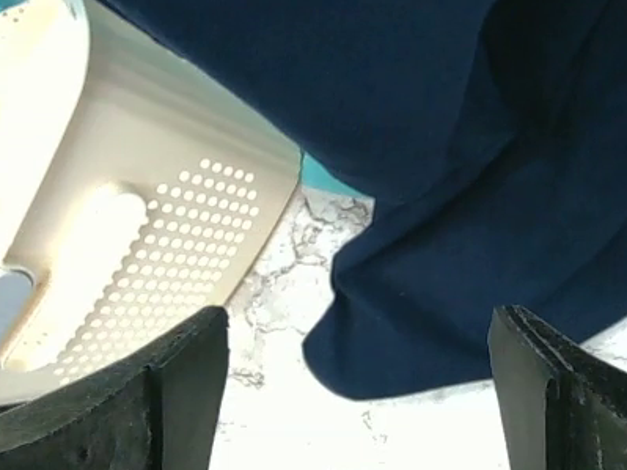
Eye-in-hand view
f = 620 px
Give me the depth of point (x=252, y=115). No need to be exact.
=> 0.40 m.
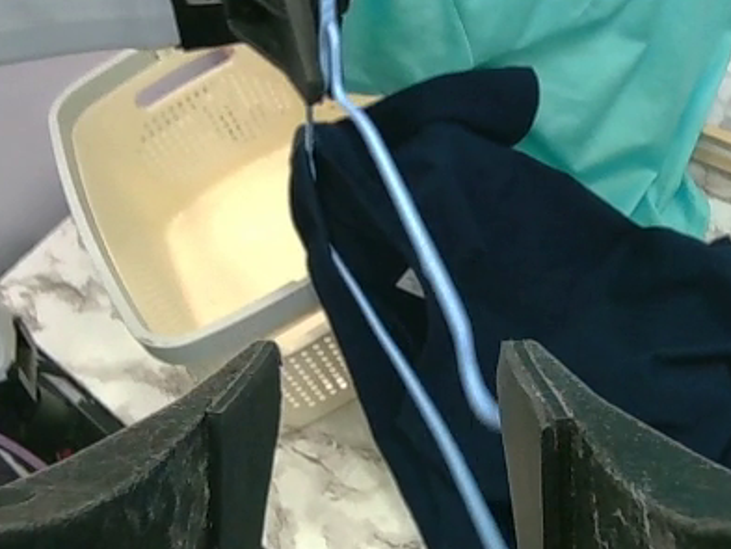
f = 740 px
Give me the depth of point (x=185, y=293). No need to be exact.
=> 0.78 m.
